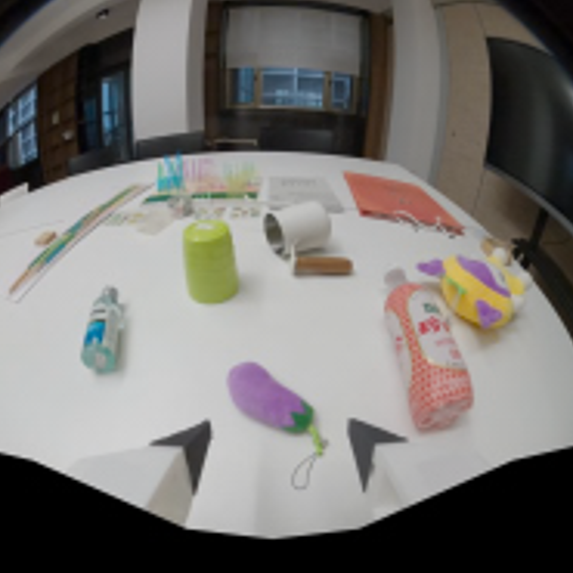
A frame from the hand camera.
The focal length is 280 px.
> Which is further off, the eggplant near [271, 398] or the metal mug near [298, 227]?
the metal mug
> Check which of the pink-and-white bottle near [428, 354] and the small brown block near [323, 264] is farther from the camera.
the small brown block
> need distance the eggplant near [271, 398] to the small brown block near [323, 264]
Give it in centimeters.
22.6 cm
> Range to the spot at pixel [494, 277]? Give it in centimeters.
28.6 cm
> Say the depth of the lime-green cup near [209, 261]. Give it in centimeters.
30.6 cm
> Does the camera see the orange-red cloth near [401, 199] at a greater distance than the spot at pixel [453, 131]? Answer yes or no.
no
> Looking at this photo, would you say the spot at pixel [88, 354] is nearer to the camera than the spot at pixel [305, 261]? Answer yes or no.
yes
